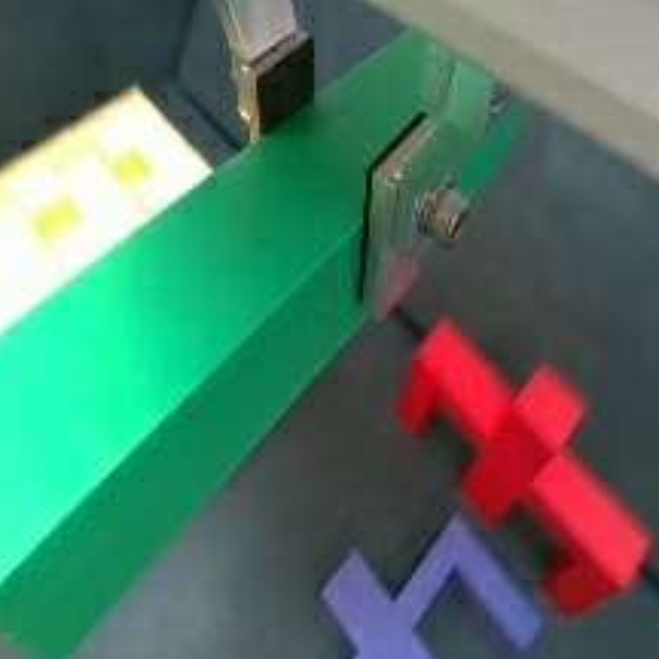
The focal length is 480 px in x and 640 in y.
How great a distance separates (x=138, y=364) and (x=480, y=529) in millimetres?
302

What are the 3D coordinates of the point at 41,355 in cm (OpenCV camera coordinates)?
(-6.8, 0.5, 10.8)

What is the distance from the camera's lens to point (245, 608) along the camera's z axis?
1.001 ft

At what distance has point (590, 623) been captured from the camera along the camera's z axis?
32.8 centimetres

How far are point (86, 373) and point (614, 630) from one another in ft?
1.191

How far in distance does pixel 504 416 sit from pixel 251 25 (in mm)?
242

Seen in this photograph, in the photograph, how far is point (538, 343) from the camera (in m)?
0.369

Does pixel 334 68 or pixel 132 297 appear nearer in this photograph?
pixel 132 297

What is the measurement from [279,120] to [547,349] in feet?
0.921

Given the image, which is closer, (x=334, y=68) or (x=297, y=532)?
(x=297, y=532)

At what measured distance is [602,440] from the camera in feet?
1.160

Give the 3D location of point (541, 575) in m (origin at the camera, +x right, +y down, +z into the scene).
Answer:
(0.149, 0.129, 0.338)

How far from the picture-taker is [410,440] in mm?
372

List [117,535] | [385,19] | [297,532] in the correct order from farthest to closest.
[385,19] → [297,532] → [117,535]

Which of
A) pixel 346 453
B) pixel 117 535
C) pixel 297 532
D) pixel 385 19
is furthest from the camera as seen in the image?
pixel 385 19

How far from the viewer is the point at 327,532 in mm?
333

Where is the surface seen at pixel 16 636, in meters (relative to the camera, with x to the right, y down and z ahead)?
(-0.065, 0.048, 0.094)

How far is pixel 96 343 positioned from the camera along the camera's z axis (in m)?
0.111

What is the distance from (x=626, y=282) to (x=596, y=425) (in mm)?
80

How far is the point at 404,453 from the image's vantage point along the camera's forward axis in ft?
1.204

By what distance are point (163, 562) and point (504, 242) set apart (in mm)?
306

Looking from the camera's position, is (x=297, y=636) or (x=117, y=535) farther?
(x=297, y=636)

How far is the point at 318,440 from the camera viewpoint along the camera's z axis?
1.190 ft
